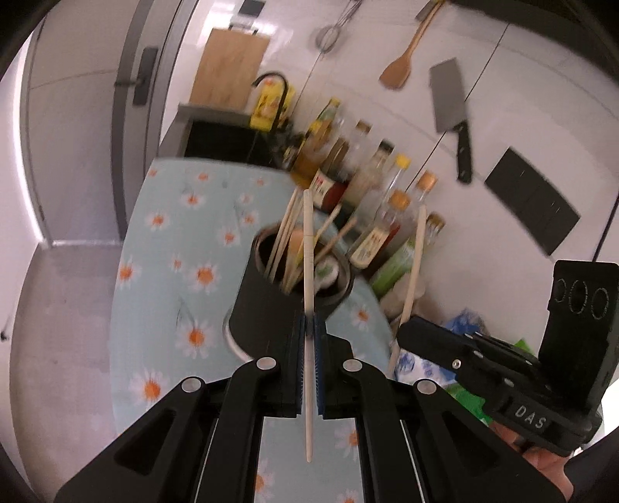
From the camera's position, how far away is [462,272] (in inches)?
14.61

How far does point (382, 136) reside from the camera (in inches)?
20.81

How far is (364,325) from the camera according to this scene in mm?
415

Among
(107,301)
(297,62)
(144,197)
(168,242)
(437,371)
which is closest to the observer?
(437,371)

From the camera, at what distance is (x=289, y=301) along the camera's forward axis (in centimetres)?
19.5

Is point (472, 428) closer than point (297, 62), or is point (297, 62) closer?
point (472, 428)

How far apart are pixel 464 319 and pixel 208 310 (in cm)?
41.6

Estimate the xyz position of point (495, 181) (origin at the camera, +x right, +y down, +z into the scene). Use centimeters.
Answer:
(31.1, -13.0, 29.9)

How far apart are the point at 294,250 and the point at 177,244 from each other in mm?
239

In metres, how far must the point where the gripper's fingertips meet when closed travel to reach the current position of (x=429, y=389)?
0.079

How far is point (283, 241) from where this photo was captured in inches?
9.96

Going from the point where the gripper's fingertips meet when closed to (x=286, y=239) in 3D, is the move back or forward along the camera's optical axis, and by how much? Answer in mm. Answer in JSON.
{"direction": "forward", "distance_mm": 125}

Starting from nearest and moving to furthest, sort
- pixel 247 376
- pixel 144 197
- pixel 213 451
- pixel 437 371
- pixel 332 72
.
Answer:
pixel 213 451 < pixel 247 376 < pixel 437 371 < pixel 144 197 < pixel 332 72

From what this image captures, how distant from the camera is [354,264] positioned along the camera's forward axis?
1.546 feet

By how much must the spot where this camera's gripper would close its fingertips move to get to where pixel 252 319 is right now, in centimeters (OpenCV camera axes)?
(-6.0, 2.8, 10.4)

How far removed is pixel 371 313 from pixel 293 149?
59.5cm

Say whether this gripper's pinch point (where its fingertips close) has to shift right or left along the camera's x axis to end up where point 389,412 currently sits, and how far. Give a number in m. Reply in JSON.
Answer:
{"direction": "right", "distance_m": 0.022}

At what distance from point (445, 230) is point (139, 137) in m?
1.235

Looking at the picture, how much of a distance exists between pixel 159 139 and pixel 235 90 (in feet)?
1.383

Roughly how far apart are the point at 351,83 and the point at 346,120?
22.3 centimetres

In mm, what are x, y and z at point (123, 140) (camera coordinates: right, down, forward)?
(-881, -555, 756)

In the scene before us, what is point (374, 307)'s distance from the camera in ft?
1.486

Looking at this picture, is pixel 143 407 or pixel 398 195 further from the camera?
pixel 398 195

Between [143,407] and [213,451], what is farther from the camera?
[143,407]

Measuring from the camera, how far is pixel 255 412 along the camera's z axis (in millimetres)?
56

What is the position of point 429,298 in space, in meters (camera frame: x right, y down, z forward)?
(0.228, 0.077, 0.418)

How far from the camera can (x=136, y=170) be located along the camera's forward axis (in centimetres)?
90.2
